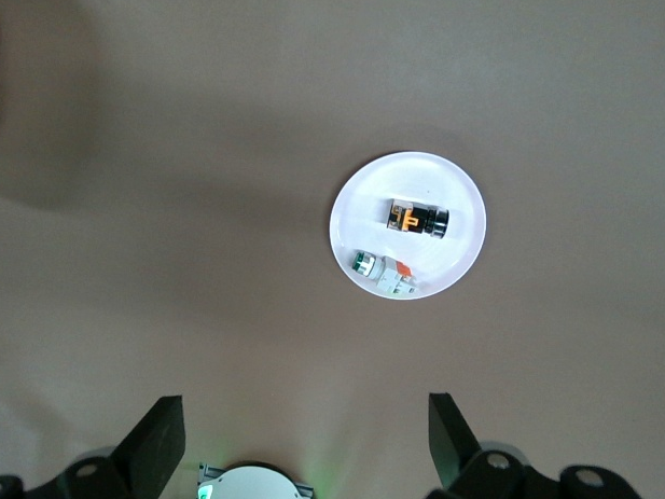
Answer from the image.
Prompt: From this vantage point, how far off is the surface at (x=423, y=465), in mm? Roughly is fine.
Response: 655 mm

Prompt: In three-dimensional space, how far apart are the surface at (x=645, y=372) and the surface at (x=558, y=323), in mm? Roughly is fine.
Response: 156 mm

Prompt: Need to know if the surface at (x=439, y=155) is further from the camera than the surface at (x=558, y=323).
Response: no

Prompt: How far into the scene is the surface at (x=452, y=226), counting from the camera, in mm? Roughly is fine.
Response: 507 mm

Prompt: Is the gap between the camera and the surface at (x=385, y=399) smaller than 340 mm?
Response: no

